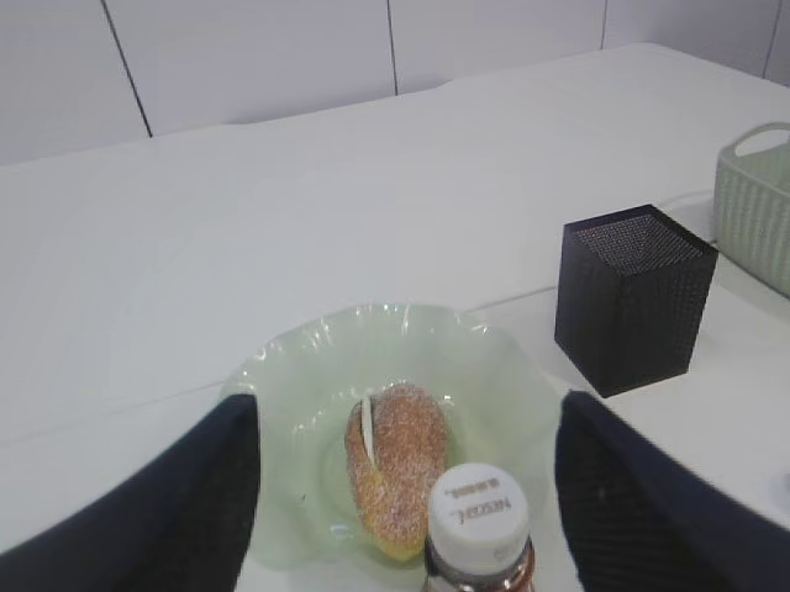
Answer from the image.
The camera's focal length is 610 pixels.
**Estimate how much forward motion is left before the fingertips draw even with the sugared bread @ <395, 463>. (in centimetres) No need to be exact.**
approximately 17cm

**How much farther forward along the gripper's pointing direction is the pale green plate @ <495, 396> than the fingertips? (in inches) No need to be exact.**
approximately 10in

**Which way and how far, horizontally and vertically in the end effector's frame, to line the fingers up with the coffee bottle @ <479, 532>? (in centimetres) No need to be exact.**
right 2cm, then down 7cm

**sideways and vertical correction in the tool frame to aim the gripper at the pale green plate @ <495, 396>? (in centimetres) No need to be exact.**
right 6cm, then down 15cm

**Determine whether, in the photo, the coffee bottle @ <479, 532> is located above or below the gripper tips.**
below

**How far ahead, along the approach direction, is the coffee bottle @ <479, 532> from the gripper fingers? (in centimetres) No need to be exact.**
approximately 4cm

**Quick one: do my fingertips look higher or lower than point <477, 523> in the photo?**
higher

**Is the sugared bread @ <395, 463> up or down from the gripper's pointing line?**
down

